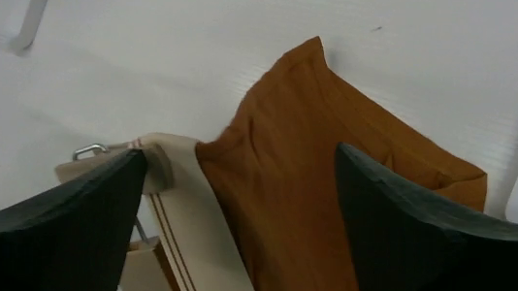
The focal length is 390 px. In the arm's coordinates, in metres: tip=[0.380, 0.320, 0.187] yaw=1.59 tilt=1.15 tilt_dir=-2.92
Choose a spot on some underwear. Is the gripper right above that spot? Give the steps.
Underwear: at (328, 189)
Where the gripper would land: (333, 174)
Gap right in the image ≈ -0.004 m
Gap up in the image ≈ -0.011 m
Image right, in the arm's axes = (cos(yaw), sin(yaw)) = (cos(1.59), sin(1.59)) = (-0.019, 1.000)
Image up, in the arm's axes = (-sin(yaw), cos(yaw)) = (-1.000, -0.019)
Move = gap right * image right + gap up * image up = -0.004 * (-0.019, 1.000) + (-0.011) * (-1.000, -0.019) = (0.011, -0.004) m
New position = tip + move = (0.380, 0.320) + (0.011, -0.004) = (0.391, 0.316) m
Length of the move = sqrt(0.011^2 + (-0.004)^2) = 0.012 m
Lined up (within 0.02 m)? 0.012 < 0.02, so yes
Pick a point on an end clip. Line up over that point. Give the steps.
End clip: at (161, 166)
Where the gripper would land: (333, 174)
Gap right in the image ≈ -0.029 m
Gap up in the image ≈ -0.003 m
Image right, in the arm's axes = (cos(yaw), sin(yaw)) = (cos(1.59), sin(1.59)) = (-0.019, 1.000)
Image up, in the arm's axes = (-sin(yaw), cos(yaw)) = (-1.000, -0.019)
Move = gap right * image right + gap up * image up = -0.029 * (-0.019, 1.000) + (-0.003) * (-1.000, -0.019) = (0.004, -0.029) m
New position = tip + move = (0.380, 0.320) + (0.004, -0.029) = (0.384, 0.291) m
Length of the move = sqrt(0.004^2 + (-0.029)^2) = 0.029 m
Lined up already (within 0.02 m)? 0.029 >= 0.02, so no
